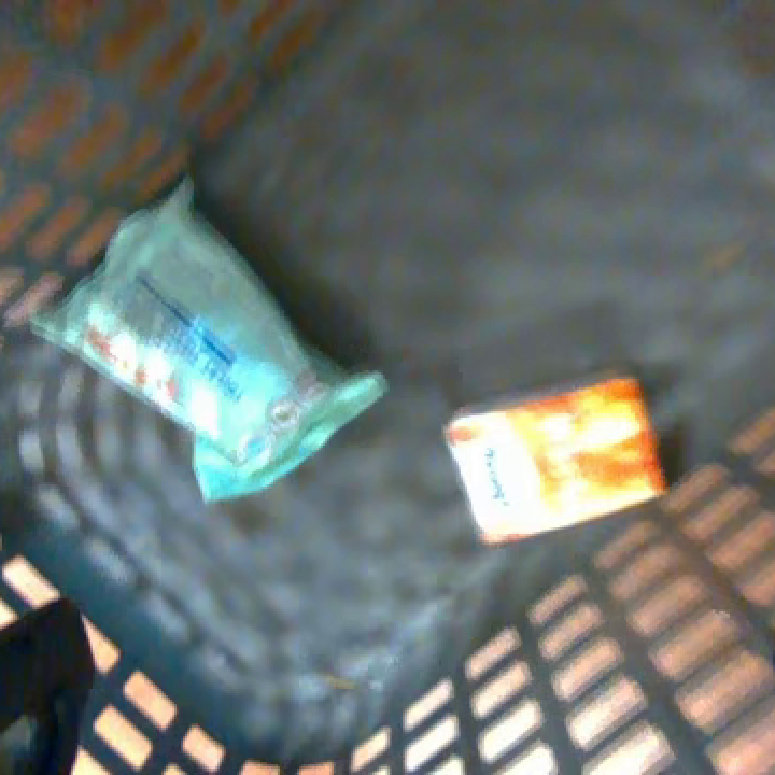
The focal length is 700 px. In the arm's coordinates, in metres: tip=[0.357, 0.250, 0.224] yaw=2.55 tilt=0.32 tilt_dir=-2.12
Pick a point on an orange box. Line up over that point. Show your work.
Orange box: at (554, 451)
Going straight down, the gripper lands at: (442, 404)
Error right in the image: about 0.045 m
Error up in the image: about -0.015 m
Image right, in the arm's axes = (cos(yaw), sin(yaw)) = (cos(2.55), sin(2.55)) = (-0.830, 0.558)
Image up, in the arm's axes = (-sin(yaw), cos(yaw)) = (-0.558, -0.830)
Move = error right * image right + error up * image up = 0.045 * (-0.830, 0.558) + (-0.015) * (-0.558, -0.830) = (-0.029, 0.038) m
New position = tip + move = (0.357, 0.250) + (-0.029, 0.038) = (0.328, 0.288) m
Length of the move = sqrt((-0.029)^2 + 0.038^2) = 0.048 m
Lined up already (within 0.02 m)? 0.048 >= 0.02, so no
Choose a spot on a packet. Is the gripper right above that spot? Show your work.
Packet: at (171, 321)
Going straight down, the gripper lands at: (442, 404)
Error right in the image: about -0.101 m
Error up in the image: about 0.036 m
Image right, in the arm's axes = (cos(yaw), sin(yaw)) = (cos(2.55), sin(2.55)) = (-0.830, 0.558)
Image up, in the arm's axes = (-sin(yaw), cos(yaw)) = (-0.558, -0.830)
Move = error right * image right + error up * image up = -0.101 * (-0.830, 0.558) + 0.036 * (-0.558, -0.830) = (0.064, -0.086) m
New position = tip + move = (0.357, 0.250) + (0.064, -0.086) = (0.421, 0.164) m
Length of the move = sqrt(0.064^2 + (-0.086)^2) = 0.107 m
Lined up (within 0.02 m)? 0.107 >= 0.02, so no
